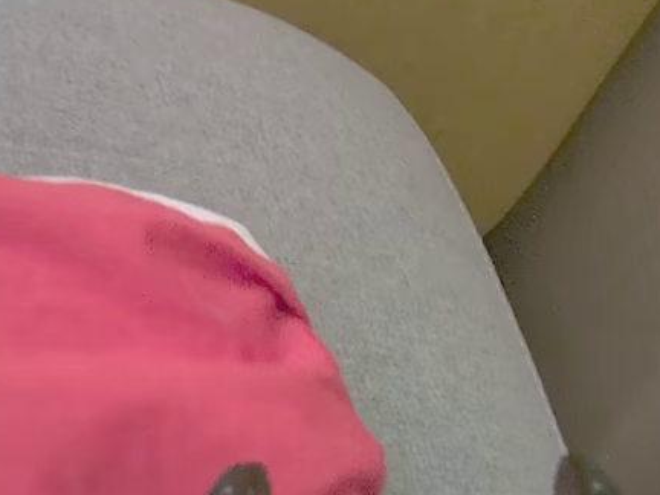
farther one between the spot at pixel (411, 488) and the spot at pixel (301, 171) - the spot at pixel (301, 171)
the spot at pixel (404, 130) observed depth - 31.3 cm
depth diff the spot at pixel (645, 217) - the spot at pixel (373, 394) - 30.5 cm
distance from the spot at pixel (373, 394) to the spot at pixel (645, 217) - 36.8 cm
